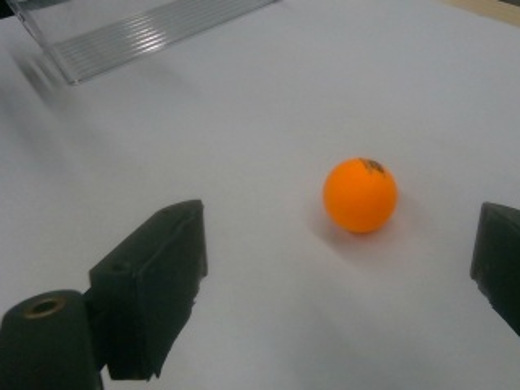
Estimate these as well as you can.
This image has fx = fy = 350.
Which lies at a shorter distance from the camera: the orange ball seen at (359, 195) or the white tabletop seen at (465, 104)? the orange ball
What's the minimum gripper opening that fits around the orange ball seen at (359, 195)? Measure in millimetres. 38 mm
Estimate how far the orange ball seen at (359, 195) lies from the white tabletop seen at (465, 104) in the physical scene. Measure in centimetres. 15.4 cm
